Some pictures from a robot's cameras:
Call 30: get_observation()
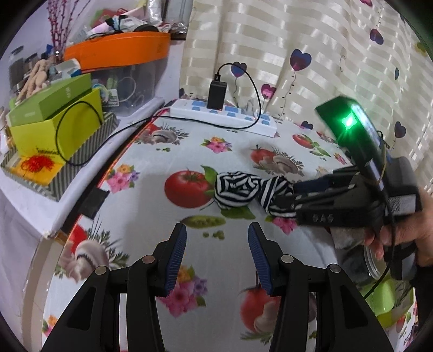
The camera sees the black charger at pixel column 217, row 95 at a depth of 13.5 inches.
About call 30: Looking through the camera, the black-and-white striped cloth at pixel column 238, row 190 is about 8.3 inches away.
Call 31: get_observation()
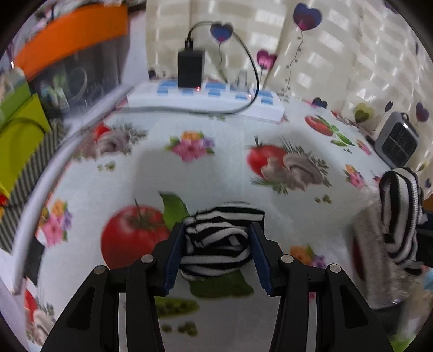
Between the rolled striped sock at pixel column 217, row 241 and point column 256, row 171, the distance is 3.9 inches.
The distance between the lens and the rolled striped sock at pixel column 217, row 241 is 4.0 inches.
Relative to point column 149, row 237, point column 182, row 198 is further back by 1.0 inches.
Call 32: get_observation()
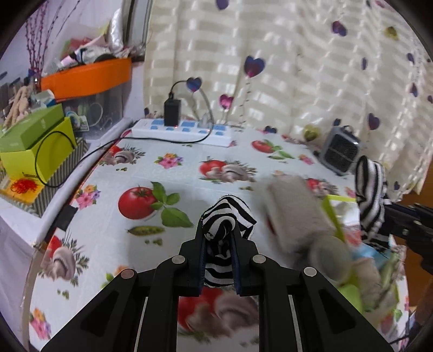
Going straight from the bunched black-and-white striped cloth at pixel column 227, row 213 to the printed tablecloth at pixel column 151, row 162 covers 10.4 inches.
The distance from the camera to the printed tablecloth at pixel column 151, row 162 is 12.8 inches.
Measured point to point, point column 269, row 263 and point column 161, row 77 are 20.6 inches apart.
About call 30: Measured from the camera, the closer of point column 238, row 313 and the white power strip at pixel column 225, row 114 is point column 238, row 313.
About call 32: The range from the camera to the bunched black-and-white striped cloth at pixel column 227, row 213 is 4.3 inches.
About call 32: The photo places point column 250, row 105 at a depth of 17.9 inches.
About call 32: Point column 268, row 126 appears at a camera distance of 20.1 inches.
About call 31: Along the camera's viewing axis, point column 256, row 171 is 6.9 inches out.
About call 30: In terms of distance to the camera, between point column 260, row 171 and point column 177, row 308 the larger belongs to point column 260, row 171.
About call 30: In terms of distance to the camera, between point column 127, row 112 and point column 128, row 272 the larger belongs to point column 127, row 112.
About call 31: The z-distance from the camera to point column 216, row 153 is 7.3 inches.
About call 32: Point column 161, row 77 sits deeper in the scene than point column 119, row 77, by 3.1 inches.
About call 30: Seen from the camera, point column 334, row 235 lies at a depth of 7.4 inches.
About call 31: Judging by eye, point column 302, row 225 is 5.5 inches from the camera.
